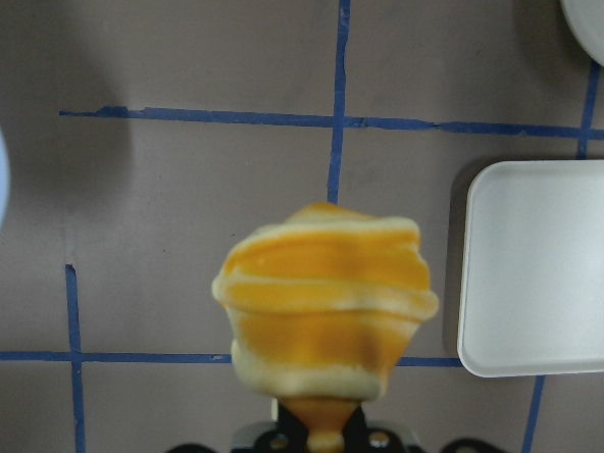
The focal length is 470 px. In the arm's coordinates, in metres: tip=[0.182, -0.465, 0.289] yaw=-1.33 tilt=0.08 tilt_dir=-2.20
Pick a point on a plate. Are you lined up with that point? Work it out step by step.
Plate: pixel (533, 279)
Spot straight below the gripper: (314, 402)
Gap right in the image ≈ 0.254 m
Gap up in the image ≈ -0.048 m (as if seen from straight overhead; perspective puts the point's pixel above the landing spot)
Image right, in the arm's axes = (cos(yaw), sin(yaw)) = (cos(-1.33), sin(-1.33)) = (0.238, -0.971)
Image up, in the arm's axes = (-sin(yaw), cos(yaw)) = (0.971, 0.238)
Move = gap right × image right + gap up × image up = 0.254 × (0.238, -0.971) + (-0.048) × (0.971, 0.238) = (0.014, -0.258) m
New position = tip + move = (0.182, -0.465) + (0.014, -0.258) = (0.196, -0.723) m
Length of the move = √(0.014² + (-0.258)²) = 0.258 m
Lined up (within 0.02 m)? 0.258 ≥ 0.02, so no
